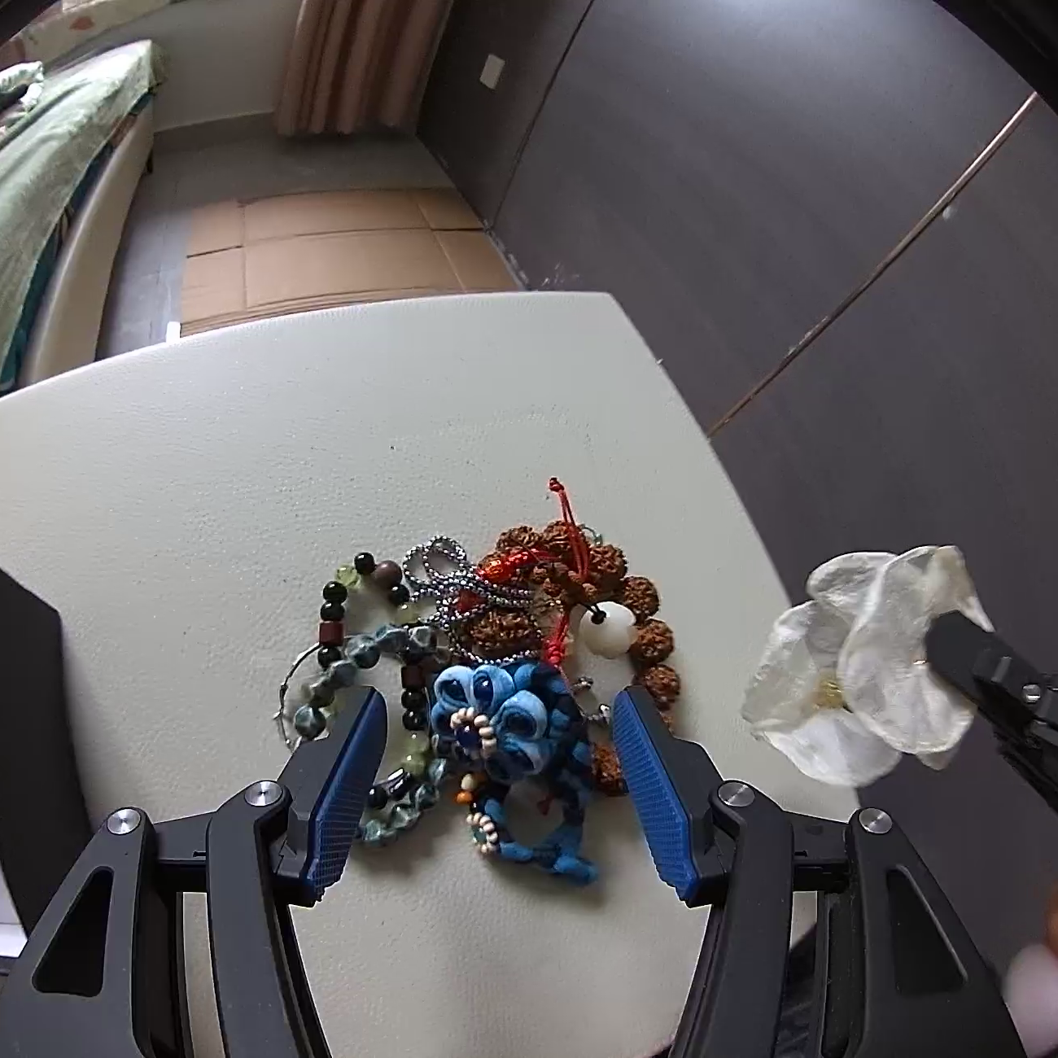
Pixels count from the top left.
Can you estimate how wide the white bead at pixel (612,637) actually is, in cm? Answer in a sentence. Width-wise, the white bead at pixel (612,637) comes in at 1.9 centimetres.
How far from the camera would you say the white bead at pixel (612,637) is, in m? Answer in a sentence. The white bead at pixel (612,637) appears at a camera distance of 0.157 metres.
